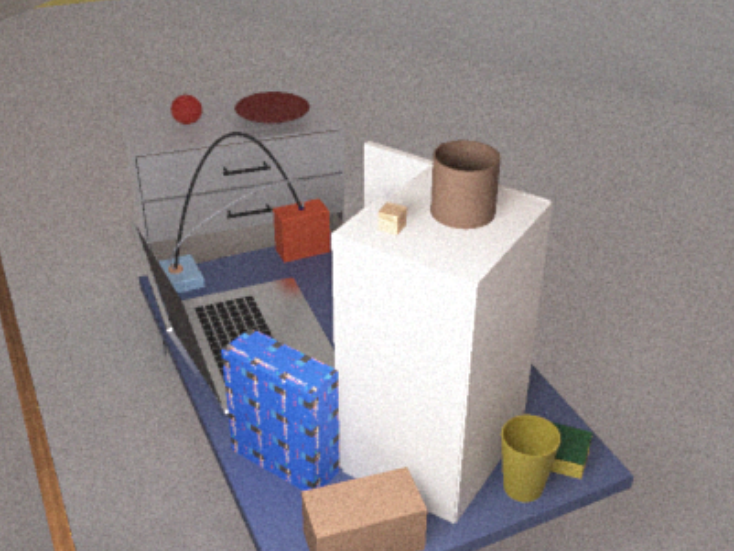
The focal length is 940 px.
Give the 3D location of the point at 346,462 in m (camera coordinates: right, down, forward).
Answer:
(-0.030, 0.285, 1.448)

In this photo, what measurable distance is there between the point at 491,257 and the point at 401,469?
363mm

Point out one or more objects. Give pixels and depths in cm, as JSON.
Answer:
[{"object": "box", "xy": [282, 410], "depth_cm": 136.6}, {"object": "mug", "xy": [464, 189], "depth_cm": 120.2}, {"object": "cup", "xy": [524, 469], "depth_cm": 136.0}]

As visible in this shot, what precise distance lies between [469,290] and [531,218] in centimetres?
18.0

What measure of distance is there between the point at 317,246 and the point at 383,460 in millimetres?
655

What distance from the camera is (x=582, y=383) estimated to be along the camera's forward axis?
2736 millimetres

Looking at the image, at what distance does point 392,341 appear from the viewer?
4.136 feet

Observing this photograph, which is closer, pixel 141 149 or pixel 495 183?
pixel 495 183

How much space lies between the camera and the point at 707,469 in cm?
245.3

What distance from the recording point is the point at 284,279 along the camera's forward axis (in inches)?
73.56

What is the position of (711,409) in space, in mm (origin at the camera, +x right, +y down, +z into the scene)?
(987, 384, 2644)

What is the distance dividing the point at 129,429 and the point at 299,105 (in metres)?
1.01

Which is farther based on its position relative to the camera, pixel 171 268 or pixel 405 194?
pixel 171 268

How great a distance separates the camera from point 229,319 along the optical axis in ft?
5.78

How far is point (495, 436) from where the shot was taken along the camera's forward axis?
1.42 meters

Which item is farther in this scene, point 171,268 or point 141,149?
point 141,149

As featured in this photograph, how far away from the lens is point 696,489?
7.861 feet

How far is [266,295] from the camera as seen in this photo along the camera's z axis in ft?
5.98
